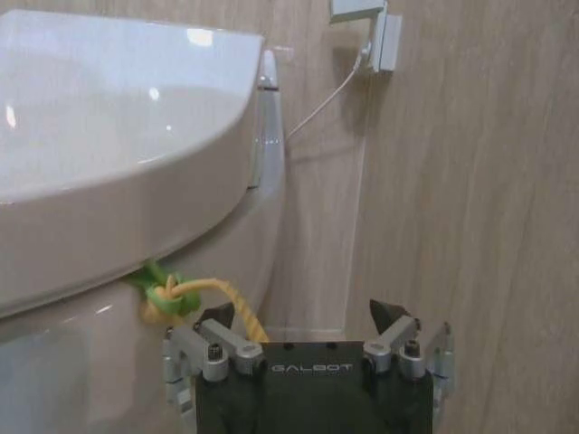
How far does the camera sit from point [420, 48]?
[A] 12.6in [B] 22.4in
[B]

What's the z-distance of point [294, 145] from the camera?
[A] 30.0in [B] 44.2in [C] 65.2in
[A]

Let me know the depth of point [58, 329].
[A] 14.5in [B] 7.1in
[B]

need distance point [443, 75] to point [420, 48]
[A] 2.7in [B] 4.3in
[B]

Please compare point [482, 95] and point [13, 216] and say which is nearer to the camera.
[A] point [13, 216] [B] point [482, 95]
[A]

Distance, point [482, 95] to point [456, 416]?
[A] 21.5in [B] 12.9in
[B]

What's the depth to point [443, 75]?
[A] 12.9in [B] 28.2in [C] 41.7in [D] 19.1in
[D]

